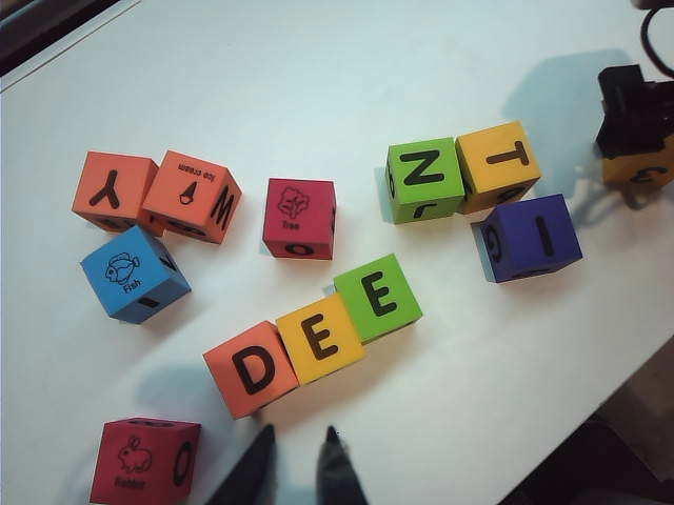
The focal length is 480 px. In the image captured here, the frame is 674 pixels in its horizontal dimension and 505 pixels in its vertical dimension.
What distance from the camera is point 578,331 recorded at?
38.4 cm

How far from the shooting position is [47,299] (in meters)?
0.40

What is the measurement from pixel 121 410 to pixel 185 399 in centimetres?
5.0

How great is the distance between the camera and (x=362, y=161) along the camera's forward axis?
426 mm

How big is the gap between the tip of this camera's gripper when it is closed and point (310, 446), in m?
0.29

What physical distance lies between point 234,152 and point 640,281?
0.36m

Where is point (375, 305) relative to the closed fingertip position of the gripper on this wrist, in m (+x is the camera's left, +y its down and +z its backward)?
(-0.030, -0.001, -0.248)

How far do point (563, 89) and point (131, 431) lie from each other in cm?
45.3

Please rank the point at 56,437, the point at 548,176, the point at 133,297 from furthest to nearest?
the point at 548,176, the point at 56,437, the point at 133,297

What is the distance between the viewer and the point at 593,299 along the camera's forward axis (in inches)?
15.39

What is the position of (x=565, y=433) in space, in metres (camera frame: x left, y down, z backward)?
(-0.166, 0.137, -0.365)

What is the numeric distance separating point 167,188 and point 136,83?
0.491ft

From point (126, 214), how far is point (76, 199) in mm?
42

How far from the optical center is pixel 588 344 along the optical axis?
38.2cm

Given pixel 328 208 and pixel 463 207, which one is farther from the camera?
pixel 463 207

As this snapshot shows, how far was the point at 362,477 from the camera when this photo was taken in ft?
1.18

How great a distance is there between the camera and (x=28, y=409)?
14.86 inches

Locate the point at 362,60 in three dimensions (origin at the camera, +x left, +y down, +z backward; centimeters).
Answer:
(-1.6, -18.2, -45.2)

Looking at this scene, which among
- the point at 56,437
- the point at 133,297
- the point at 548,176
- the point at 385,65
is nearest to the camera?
the point at 133,297

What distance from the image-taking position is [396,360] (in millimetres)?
381

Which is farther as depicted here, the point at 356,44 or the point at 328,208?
the point at 356,44

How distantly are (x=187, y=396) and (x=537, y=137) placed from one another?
0.37m

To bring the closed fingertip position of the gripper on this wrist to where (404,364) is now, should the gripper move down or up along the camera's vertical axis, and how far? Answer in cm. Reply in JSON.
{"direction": "down", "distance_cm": 5.0}

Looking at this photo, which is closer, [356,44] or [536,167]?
[536,167]

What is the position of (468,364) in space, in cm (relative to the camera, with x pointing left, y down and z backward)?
(-9.7, 8.8, -37.9)

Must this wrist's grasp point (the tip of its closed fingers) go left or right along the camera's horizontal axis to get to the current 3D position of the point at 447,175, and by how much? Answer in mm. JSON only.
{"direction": "right", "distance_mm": 87}

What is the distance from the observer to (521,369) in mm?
378
